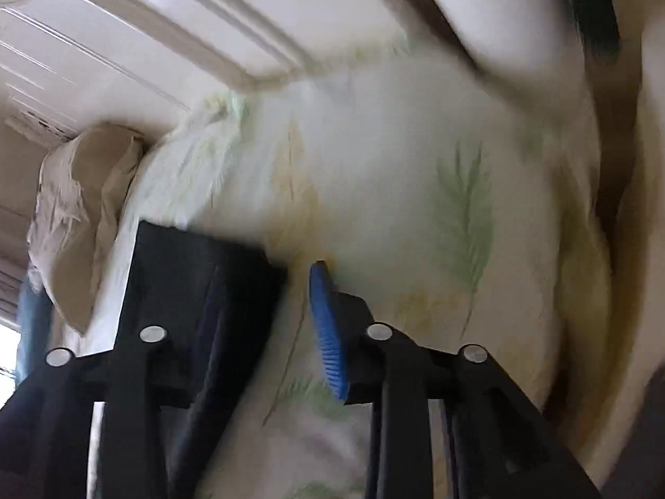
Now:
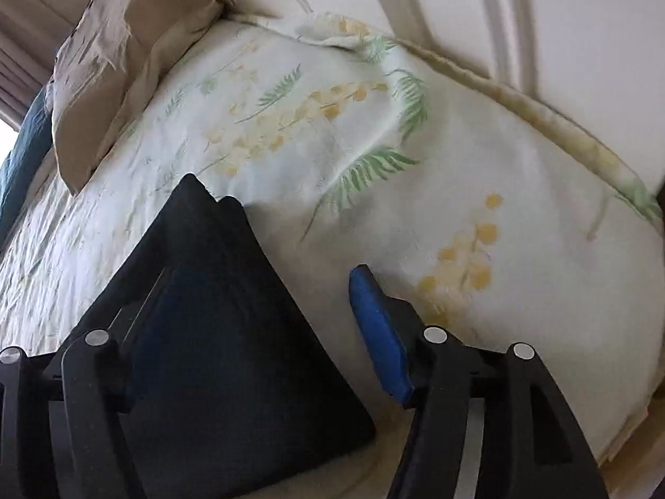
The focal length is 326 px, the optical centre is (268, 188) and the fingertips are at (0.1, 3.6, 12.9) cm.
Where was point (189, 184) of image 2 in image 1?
[145, 226]
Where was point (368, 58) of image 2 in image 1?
[224, 111]
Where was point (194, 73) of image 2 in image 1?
[138, 194]
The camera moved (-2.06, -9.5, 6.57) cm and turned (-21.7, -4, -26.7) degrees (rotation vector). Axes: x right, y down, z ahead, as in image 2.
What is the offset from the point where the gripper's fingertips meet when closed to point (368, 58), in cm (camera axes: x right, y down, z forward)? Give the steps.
Same point in image 1: (224, 111)
Lens distortion: too large to triangulate
Depth by eye ≈ 16.6 cm
Right of the camera ≈ 5.6 cm
Down from the camera ≈ -7.3 cm
Offset = (right, down, depth) - fingertips = (5.6, -7.3, 16.6) - (0.1, 3.6, 12.9) = (5.5, -10.9, 3.7) cm
Between the fingers? no
